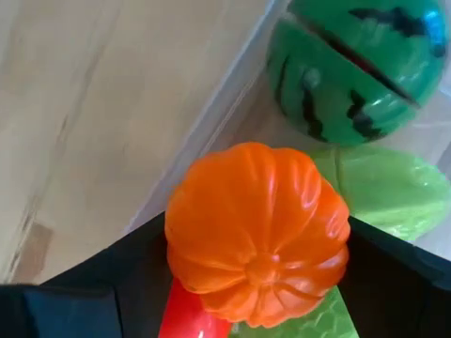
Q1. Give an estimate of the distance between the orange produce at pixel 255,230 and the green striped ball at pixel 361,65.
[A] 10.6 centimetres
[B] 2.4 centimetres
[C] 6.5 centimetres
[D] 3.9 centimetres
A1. [C]

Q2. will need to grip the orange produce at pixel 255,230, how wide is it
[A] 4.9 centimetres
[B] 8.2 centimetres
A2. [A]

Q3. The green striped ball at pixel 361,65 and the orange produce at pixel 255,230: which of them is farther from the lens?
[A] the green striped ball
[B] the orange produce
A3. [A]

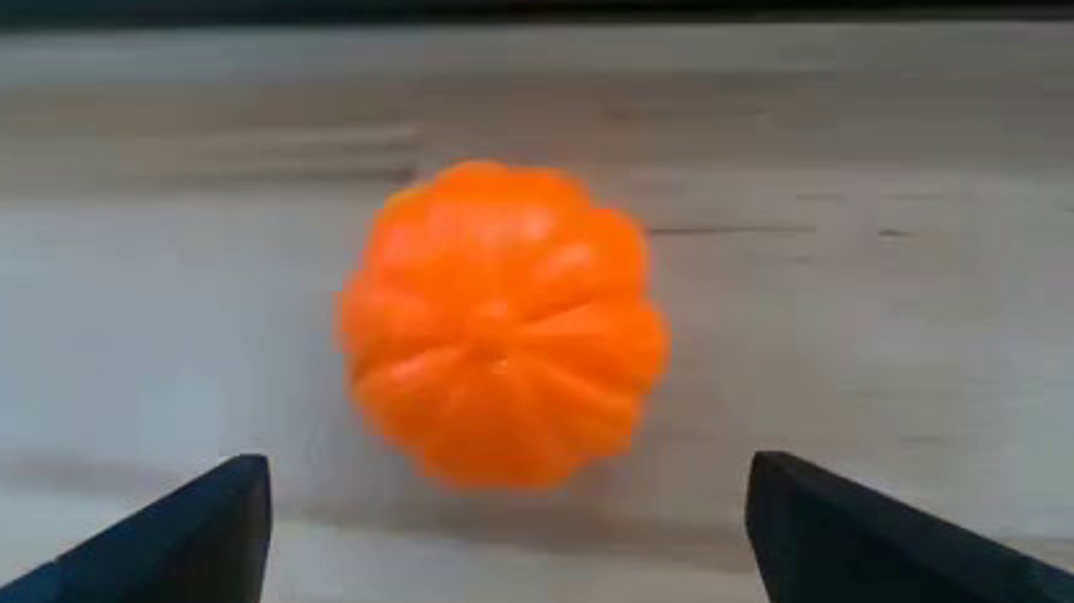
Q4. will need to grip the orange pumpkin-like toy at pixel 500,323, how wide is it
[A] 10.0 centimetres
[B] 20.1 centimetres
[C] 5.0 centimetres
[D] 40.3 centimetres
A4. [C]

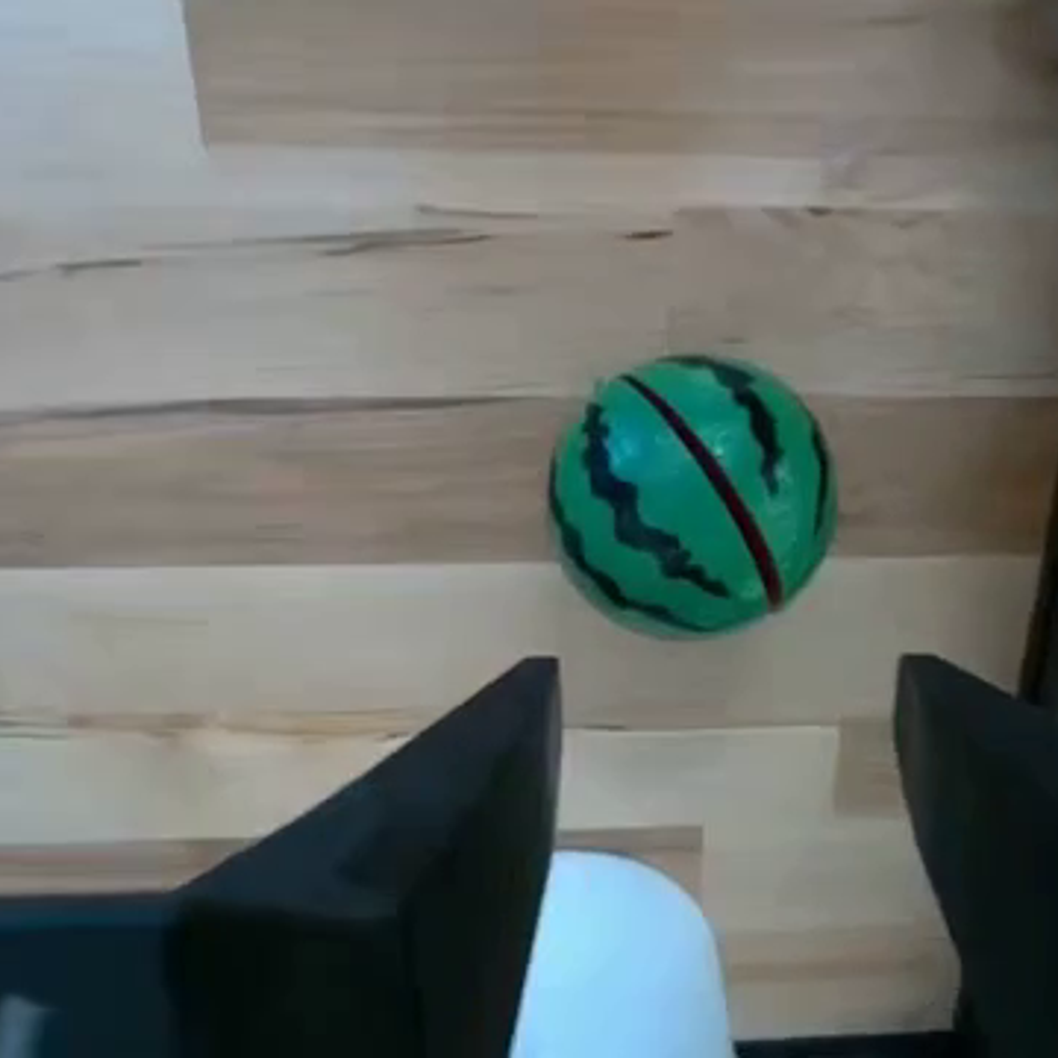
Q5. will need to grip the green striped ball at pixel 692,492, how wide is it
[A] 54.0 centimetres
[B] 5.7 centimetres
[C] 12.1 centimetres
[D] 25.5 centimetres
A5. [B]

